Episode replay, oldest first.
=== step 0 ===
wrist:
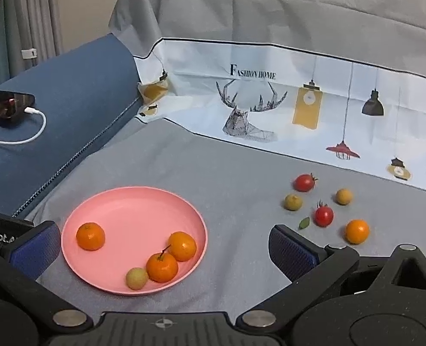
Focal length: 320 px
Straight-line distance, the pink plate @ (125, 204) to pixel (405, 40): 743 mm.
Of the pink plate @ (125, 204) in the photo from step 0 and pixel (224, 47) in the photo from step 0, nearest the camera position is the pink plate @ (125, 204) in the photo from step 0.
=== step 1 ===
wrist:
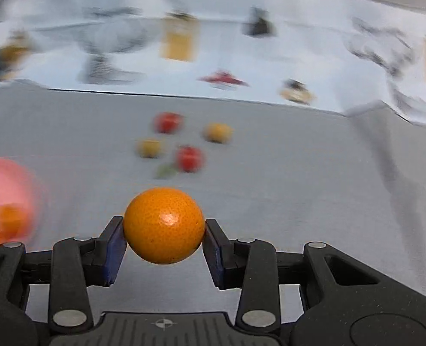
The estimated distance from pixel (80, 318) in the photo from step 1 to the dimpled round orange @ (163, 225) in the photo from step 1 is 68 mm.
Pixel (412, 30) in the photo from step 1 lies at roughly 594 mm from the camera.
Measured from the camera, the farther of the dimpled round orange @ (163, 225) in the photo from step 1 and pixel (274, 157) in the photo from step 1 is pixel (274, 157) in the photo from step 1.
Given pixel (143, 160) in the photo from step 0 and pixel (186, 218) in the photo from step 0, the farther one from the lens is pixel (143, 160) in the photo from step 0.
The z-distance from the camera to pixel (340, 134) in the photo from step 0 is 712 mm.
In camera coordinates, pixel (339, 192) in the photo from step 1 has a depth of 399 mm.
